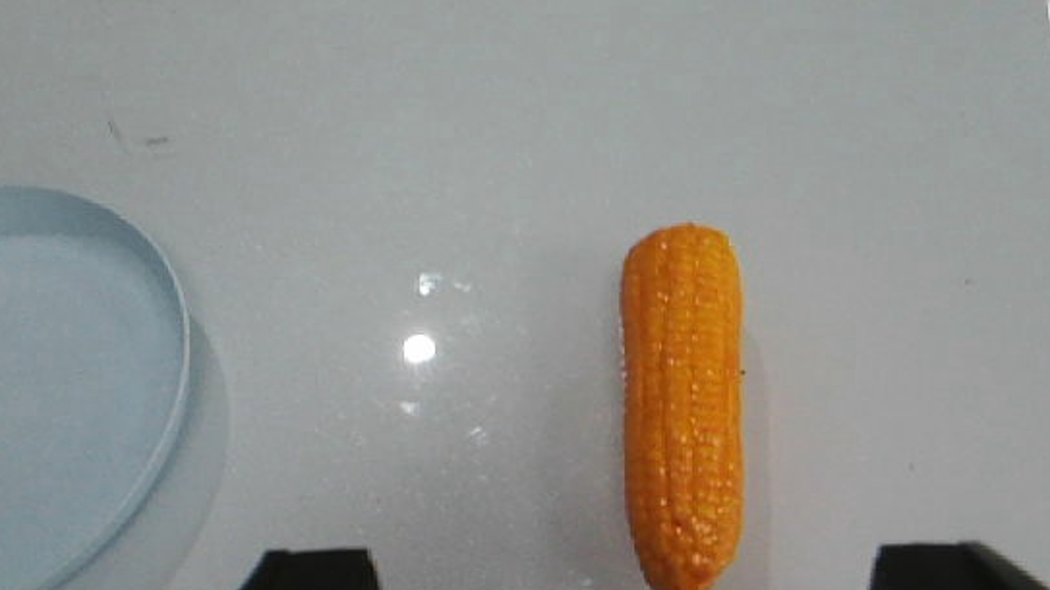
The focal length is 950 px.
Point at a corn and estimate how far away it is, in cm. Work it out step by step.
Position in the image: (683, 407)
Opposite edges: (622, 418), (740, 417)
Span in pixels = √((740 − 622)² + (418 − 417)²) = 118 px
Physical span ≈ 3.9 cm
Depth = focal length × physical span ÷ span in pixels = 950 × 3.9 ÷ 118 = 31.4 cm
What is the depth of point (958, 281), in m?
0.381
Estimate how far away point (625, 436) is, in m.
0.320
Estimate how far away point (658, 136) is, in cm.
42.1
